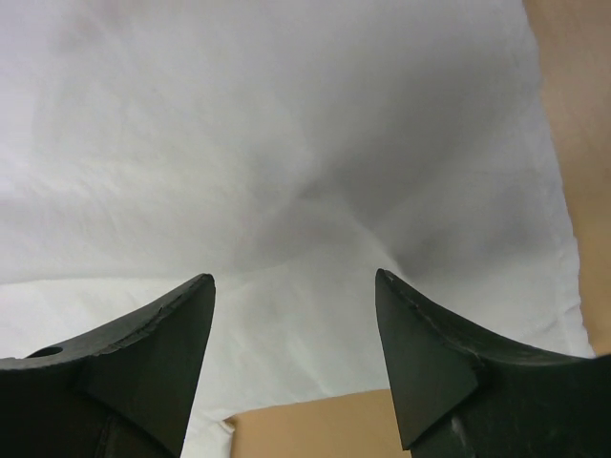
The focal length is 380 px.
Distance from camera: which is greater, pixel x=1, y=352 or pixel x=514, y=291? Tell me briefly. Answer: Comparing pixel x=514, y=291 and pixel x=1, y=352, the more distant object is pixel x=1, y=352.
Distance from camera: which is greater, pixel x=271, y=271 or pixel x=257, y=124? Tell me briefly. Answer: Comparing pixel x=257, y=124 and pixel x=271, y=271, the more distant object is pixel x=271, y=271.
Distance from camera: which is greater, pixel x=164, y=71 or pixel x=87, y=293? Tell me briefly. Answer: Comparing pixel x=87, y=293 and pixel x=164, y=71, the more distant object is pixel x=87, y=293.
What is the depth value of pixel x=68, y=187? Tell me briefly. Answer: The range from the camera to pixel x=68, y=187 is 8in.
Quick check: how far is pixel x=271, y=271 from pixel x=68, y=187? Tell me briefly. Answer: The segment joining pixel x=271, y=271 and pixel x=68, y=187 has a length of 5in.
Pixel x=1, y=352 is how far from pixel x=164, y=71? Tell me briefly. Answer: Taking depth into account, pixel x=164, y=71 and pixel x=1, y=352 are 12in apart.
